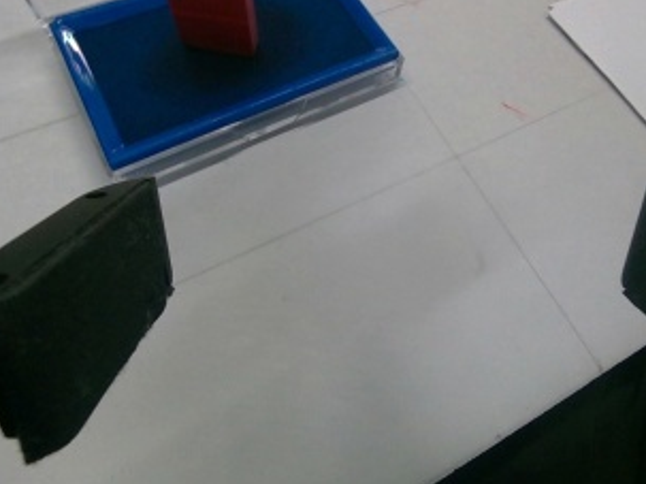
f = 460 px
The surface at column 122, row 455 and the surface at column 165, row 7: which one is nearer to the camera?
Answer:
the surface at column 122, row 455
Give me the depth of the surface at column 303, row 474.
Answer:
around 15.8 centimeters
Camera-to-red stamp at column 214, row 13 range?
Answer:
around 19.2 centimeters
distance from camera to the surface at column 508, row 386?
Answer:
around 16.8 centimeters
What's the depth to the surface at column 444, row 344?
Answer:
around 17.4 centimeters
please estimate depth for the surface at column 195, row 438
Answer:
around 16.3 centimeters
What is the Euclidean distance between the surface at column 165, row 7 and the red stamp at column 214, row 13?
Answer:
around 4.2 centimeters
